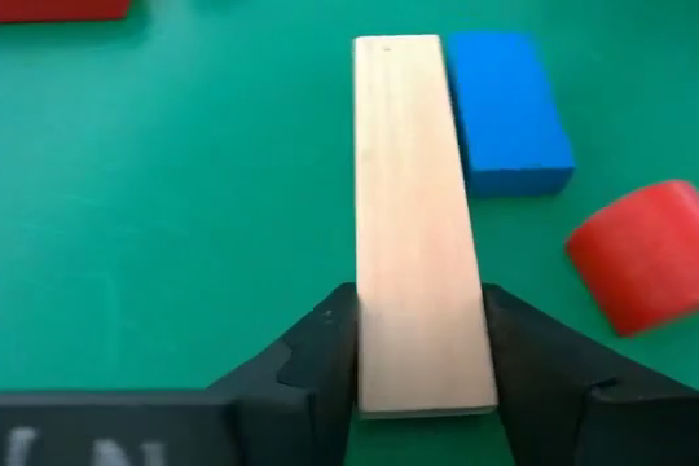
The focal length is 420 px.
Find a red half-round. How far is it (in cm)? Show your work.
Pixel: (660, 253)
Endpoints: (632, 192), (692, 312)
Span in pixels = sqrt((692 - 632)**2 + (312 - 192)**2) = 134 px
Physical span ~ 3.1 cm
Distance from the camera = focal length * physical span / span in pixels = 420 * 3.1 / 134 = 9.7 cm
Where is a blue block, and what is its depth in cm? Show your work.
Pixel: (508, 109)
Endpoints: (459, 120), (553, 104)
Span in pixels = sqrt((553 - 459)**2 + (120 - 104)**2) = 95 px
Physical span ~ 2.8 cm
Distance from the camera = focal length * physical span / span in pixels = 420 * 2.8 / 95 = 12.4 cm
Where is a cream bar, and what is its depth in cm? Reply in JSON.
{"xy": [417, 194], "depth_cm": 11.3}
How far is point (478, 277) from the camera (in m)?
0.101
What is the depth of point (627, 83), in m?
0.147
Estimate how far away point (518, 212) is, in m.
0.124
